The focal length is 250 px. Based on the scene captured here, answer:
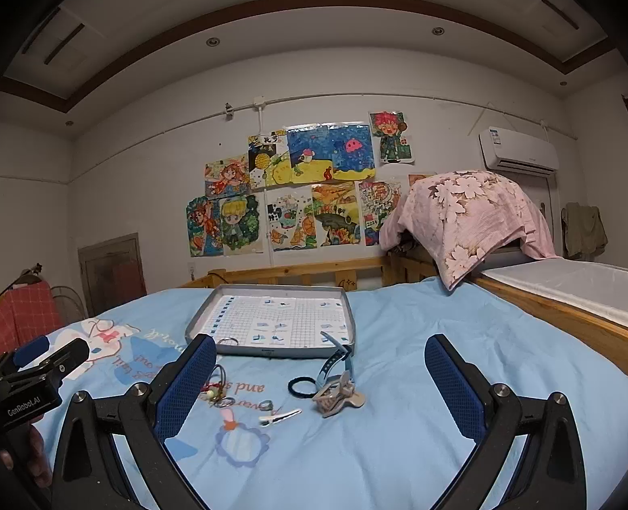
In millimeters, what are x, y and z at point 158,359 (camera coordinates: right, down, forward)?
(-311, 203, 389)

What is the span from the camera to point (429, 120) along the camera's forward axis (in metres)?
1.352

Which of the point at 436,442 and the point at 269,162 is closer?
the point at 436,442

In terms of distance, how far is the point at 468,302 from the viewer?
0.492 m

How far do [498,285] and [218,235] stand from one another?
1467mm

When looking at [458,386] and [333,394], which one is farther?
[333,394]

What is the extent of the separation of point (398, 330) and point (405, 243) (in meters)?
0.735

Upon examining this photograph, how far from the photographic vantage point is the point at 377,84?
1346mm

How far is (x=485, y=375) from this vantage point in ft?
0.765

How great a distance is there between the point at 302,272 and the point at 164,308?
2.987 feet

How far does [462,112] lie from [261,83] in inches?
56.17

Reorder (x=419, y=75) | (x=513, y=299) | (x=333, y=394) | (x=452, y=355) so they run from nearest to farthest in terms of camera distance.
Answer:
1. (x=452, y=355)
2. (x=333, y=394)
3. (x=513, y=299)
4. (x=419, y=75)

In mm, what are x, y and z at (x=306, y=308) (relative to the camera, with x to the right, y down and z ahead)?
(-18, 138, 626)

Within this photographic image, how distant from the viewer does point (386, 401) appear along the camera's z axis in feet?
0.829

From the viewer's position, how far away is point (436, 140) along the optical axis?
1363 mm

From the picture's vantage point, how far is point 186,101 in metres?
1.410

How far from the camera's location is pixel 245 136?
4.657 feet

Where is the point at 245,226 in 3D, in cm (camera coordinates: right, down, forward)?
(-41.8, -17.5, 146.8)

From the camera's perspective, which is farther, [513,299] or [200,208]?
[200,208]

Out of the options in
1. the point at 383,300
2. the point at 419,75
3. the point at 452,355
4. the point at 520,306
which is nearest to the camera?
the point at 452,355

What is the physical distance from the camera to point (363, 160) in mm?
1401

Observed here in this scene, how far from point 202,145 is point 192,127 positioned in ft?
0.640

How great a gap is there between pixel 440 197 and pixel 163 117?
6.335 feet
